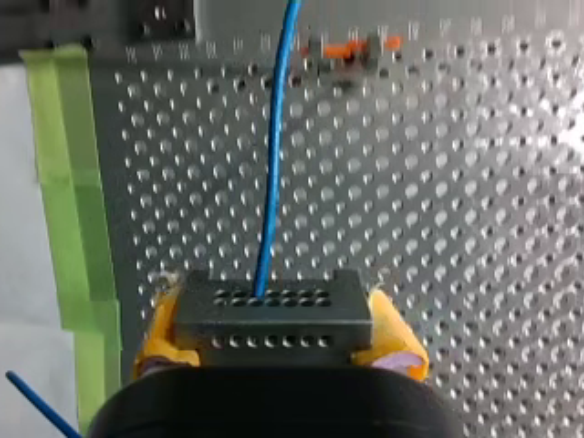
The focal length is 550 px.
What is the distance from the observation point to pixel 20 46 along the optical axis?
1.355ft

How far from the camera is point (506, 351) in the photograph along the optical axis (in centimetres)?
41.0

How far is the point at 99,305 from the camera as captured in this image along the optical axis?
1.440 ft

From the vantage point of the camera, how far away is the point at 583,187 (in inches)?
15.13

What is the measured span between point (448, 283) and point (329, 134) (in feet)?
0.455

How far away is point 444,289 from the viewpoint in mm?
406

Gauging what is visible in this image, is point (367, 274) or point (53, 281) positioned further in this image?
point (53, 281)

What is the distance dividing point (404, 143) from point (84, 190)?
0.244m

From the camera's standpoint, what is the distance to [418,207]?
1.306 ft

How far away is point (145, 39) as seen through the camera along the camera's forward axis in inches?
15.49

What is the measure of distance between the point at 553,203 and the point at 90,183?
0.338m

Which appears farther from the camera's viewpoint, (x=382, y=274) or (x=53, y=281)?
(x=53, y=281)

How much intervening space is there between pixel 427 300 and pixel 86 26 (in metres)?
0.320

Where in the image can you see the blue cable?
[276, 148]

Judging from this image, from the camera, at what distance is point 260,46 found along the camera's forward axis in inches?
15.35

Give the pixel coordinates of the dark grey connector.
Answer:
(272,311)

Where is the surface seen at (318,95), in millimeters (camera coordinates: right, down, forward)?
(18, -87, 392)

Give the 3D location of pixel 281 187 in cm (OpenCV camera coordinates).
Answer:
(-0.7, -2.4, 40.6)

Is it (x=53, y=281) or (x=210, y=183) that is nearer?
(x=210, y=183)
